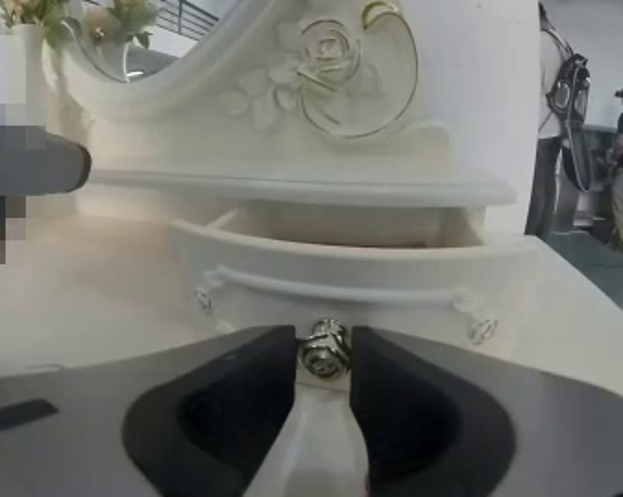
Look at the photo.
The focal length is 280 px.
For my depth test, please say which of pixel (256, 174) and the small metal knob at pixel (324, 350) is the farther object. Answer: Pixel (256, 174).
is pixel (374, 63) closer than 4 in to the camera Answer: No.
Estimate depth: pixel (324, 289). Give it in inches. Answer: ~4.5 in.
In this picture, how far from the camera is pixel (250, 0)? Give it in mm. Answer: ~202 mm.
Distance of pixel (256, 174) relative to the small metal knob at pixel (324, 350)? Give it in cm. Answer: ~10.0 cm.
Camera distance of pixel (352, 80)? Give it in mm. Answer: ~214 mm.
